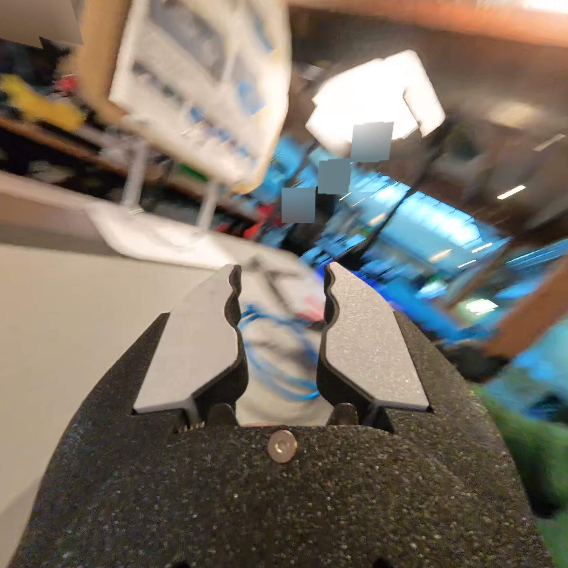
Depth estimate for point (210, 261), please. About 470 mm from the camera.
Compute the norm of the vector from point (495, 175) to point (313, 92). 4559 mm
How much farther from the viewer is point (495, 175) than point (42, 275)? by 3477 mm
For this image, is the camera closer to point (313, 92) or not, when compared with point (433, 226)? True or false? True.
Which is closer to the camera if you compare point (32, 369) and point (161, 245)? Point (32, 369) is in front.
